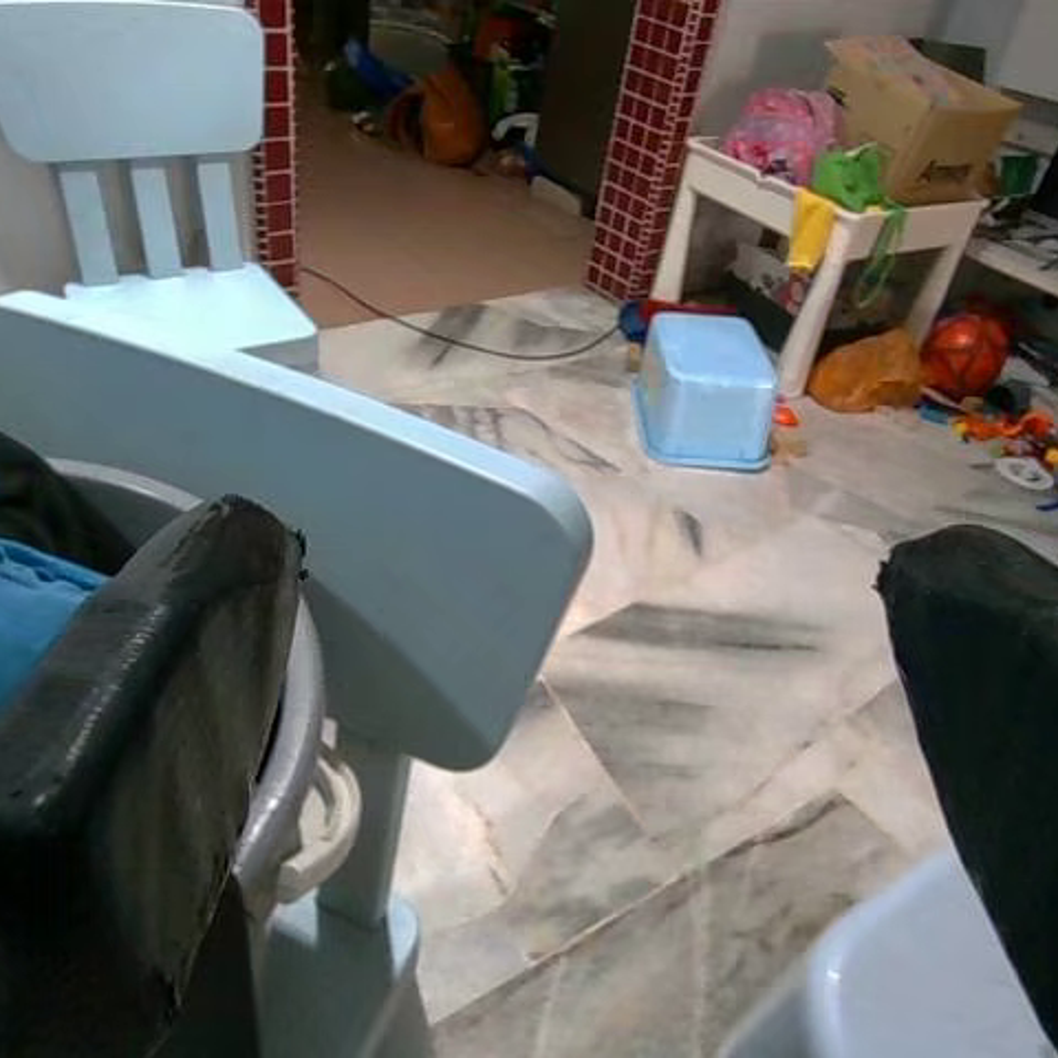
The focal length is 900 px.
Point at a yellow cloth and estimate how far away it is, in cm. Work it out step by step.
Location: (816, 214)
Opposite edges: (804, 269), (817, 196)
Apparent span = sqrt((817 - 804)^2 + (269 - 196)^2) = 74 px
Physical span: about 13.6 cm
Distance from the camera = focal length * physical span / apparent span = 900 * 13.6 / 74 = 165.4 cm
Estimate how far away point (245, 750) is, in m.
0.088
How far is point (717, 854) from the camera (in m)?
1.029
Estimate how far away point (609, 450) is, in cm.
165.3
